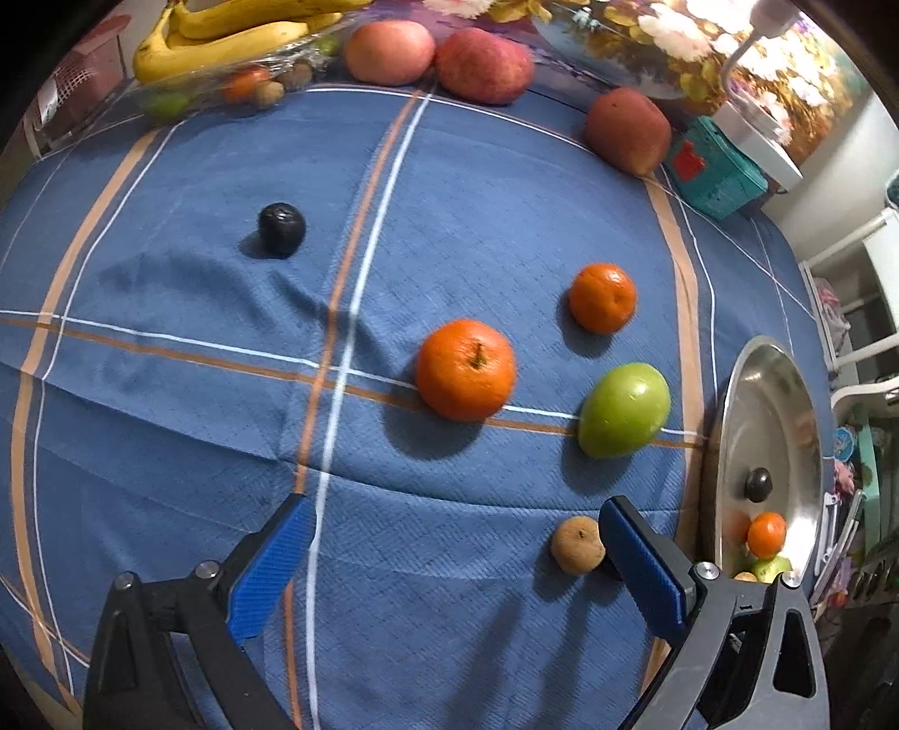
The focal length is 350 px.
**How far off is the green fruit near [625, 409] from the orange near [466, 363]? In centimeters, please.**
7.2 cm

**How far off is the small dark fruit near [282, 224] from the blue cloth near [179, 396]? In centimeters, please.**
9.1 cm

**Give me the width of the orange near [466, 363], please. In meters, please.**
0.037 m

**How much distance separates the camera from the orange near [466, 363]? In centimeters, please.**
12.2 cm

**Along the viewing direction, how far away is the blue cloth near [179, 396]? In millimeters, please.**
119 mm

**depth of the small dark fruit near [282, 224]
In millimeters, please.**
130 mm

